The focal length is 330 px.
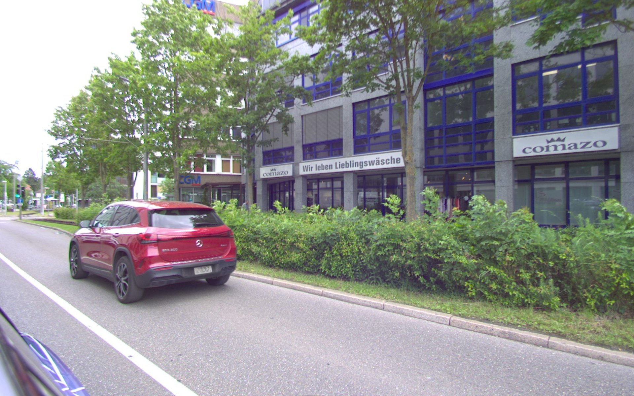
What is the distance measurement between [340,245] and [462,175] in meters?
14.7

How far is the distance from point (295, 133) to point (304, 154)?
4.92 feet

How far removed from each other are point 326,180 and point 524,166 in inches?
448

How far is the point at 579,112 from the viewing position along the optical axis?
459 inches

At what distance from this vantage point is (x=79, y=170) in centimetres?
3619

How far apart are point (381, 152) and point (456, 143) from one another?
347 cm

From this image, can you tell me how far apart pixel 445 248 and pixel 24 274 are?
8803 millimetres

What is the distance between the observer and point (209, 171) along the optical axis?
36142mm

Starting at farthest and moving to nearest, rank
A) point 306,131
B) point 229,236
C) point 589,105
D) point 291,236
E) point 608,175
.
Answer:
1. point 306,131
2. point 608,175
3. point 589,105
4. point 291,236
5. point 229,236

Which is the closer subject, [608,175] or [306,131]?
[608,175]

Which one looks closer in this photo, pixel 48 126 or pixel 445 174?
pixel 445 174

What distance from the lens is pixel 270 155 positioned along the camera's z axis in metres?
22.4

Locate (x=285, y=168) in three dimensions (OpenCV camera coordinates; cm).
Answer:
(-167, -173, 2085)

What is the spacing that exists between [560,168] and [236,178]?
87.3 ft

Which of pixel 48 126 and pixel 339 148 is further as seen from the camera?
pixel 48 126

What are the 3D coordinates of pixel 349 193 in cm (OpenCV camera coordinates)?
(203, -20, 1790)

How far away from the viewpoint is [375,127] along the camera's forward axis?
66.8ft

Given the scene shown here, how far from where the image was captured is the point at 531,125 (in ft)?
41.2

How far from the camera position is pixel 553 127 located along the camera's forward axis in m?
12.1

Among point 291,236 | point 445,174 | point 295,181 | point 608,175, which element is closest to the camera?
point 291,236

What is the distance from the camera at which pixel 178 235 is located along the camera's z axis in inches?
167

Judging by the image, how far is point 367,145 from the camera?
1731 centimetres

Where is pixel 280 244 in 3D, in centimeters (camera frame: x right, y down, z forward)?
(-68, 100, 705)
